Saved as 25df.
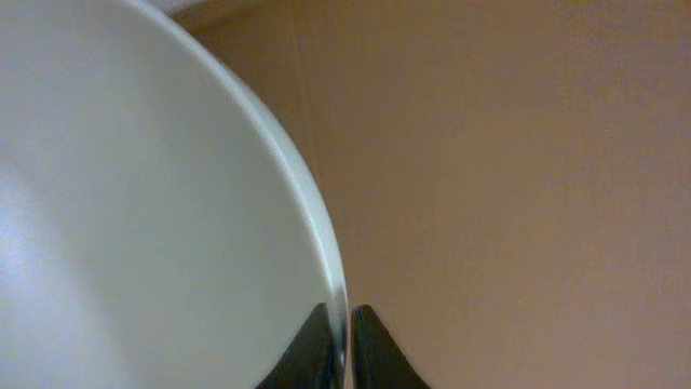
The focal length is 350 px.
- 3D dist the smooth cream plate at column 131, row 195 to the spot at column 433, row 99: 259 millimetres
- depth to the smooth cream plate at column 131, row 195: 128 millimetres
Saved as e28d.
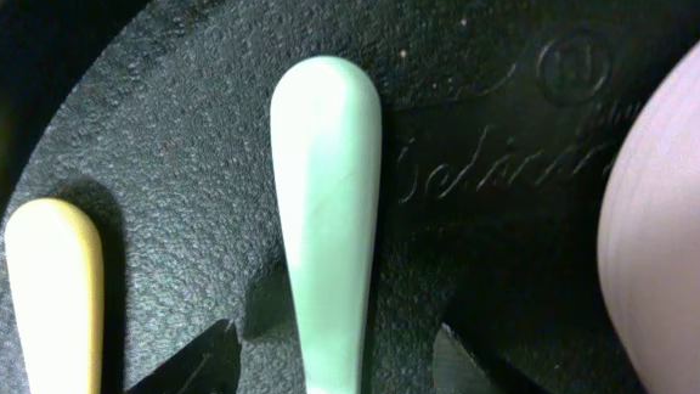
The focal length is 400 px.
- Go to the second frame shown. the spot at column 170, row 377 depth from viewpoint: 63 millimetres
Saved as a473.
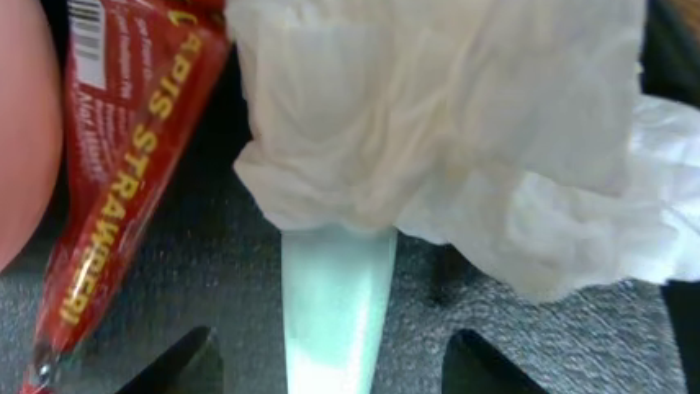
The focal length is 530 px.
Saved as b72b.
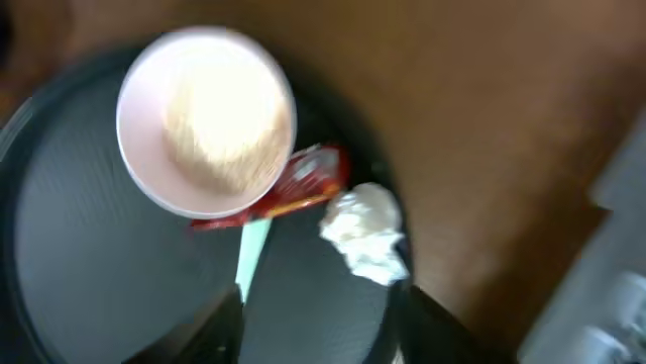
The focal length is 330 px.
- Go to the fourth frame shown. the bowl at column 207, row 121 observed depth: 253 millimetres
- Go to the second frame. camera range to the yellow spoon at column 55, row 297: 95 millimetres
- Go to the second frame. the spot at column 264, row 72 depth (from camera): 87 millimetres
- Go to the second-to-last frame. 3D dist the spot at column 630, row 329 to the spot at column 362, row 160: 64 millimetres
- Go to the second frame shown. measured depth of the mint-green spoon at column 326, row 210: 86 millimetres
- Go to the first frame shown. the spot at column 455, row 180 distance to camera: 313 millimetres
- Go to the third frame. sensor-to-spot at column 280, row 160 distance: 86 millimetres
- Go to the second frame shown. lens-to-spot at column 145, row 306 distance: 102 millimetres
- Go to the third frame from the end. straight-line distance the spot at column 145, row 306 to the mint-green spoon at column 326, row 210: 58 millimetres
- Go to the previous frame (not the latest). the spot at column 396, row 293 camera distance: 111 millimetres
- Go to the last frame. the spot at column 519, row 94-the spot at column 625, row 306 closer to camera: the spot at column 625, row 306
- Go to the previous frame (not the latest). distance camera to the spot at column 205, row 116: 106 millimetres
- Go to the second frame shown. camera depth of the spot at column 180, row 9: 84 millimetres
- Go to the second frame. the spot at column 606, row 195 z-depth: 87 millimetres
